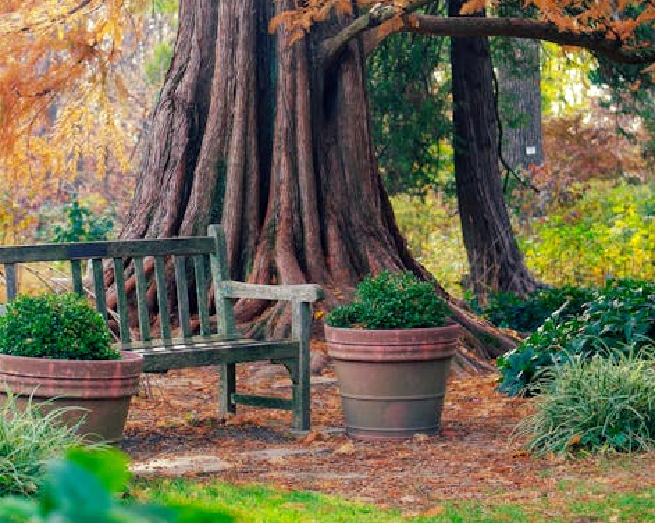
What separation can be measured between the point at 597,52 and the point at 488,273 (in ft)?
8.66

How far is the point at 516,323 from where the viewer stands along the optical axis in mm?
10012

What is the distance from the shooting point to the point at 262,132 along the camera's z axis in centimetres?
911

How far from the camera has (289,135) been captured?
29.0ft

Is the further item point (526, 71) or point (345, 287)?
point (526, 71)

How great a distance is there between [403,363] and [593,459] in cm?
102

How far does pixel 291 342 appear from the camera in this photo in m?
6.29

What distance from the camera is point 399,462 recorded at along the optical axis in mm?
5680

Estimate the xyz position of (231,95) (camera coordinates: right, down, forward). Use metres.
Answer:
(-0.71, -1.22, 9.16)

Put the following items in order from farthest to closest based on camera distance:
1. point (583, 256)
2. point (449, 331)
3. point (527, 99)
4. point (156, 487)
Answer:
point (527, 99)
point (583, 256)
point (449, 331)
point (156, 487)

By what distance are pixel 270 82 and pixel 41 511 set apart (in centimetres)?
792

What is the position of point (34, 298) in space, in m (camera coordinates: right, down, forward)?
(-1.24, 0.15, 5.29)

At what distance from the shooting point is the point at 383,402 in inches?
242

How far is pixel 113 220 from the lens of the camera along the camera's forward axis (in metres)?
15.8

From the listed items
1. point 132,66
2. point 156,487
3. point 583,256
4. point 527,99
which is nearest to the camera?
point 156,487

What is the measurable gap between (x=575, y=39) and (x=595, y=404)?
15.6 ft

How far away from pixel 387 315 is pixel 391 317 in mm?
24

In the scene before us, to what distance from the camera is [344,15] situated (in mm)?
9235

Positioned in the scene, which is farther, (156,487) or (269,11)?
(269,11)

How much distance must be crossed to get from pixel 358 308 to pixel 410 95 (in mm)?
6468

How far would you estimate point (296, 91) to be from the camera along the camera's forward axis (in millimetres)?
8869

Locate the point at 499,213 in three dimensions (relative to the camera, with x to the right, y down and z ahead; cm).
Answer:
(170, -48, 1234)

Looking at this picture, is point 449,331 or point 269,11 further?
point 269,11
